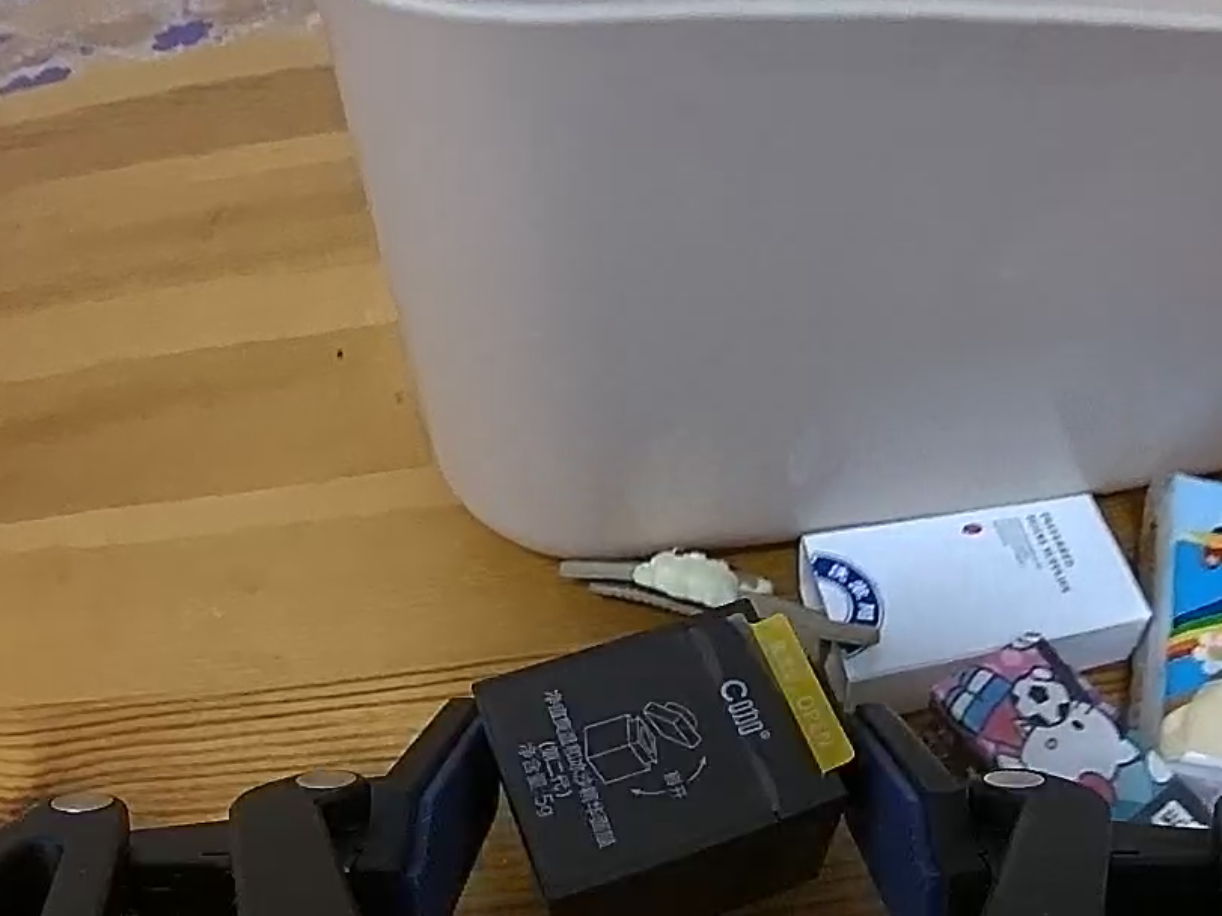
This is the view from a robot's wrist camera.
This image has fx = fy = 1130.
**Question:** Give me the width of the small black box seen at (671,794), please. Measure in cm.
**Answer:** About 3.5cm across.

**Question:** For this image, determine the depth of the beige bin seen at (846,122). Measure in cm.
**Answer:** Maybe 13.3cm.

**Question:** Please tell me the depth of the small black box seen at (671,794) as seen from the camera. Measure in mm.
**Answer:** About 127mm.

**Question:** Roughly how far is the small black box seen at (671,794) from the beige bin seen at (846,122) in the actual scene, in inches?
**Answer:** Roughly 3.3in in a straight line.

